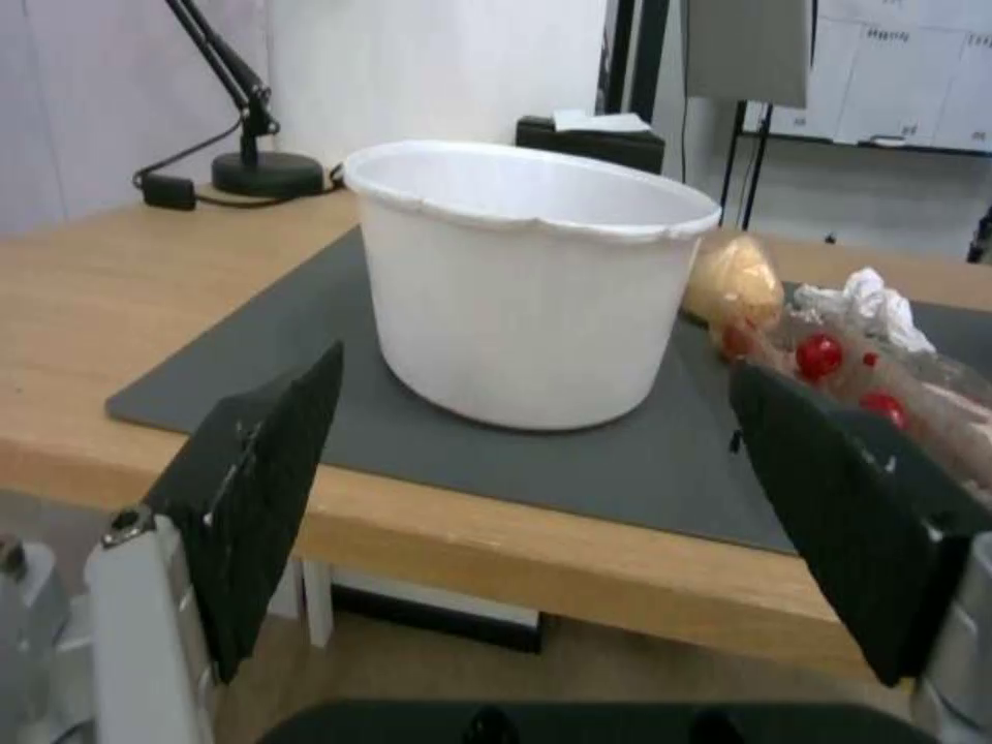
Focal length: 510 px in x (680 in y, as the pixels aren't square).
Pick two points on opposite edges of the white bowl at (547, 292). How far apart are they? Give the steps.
Actual span ~ 17.9 cm
Opposite edges: (367, 262), (676, 314)
Apparent span = sqrt((676 - 367)**2 + (314 - 262)**2) = 313 px
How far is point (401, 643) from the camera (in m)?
1.13
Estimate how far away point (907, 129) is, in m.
2.46
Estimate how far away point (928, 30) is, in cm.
235.0
